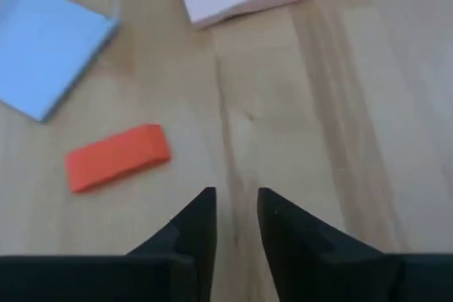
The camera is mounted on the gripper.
Q: Tell me the actual length of the orange-red eraser. Give it in cm. A rough figure will do.
A: 5
Q: How far away does the orange-red eraser sit from the point where this was shot? Give it in cm. A rough figure will do.
A: 13
Q: Compute the depth of the blue notepad in camera coordinates. Give it in cm. A rough figure will do.
A: 16
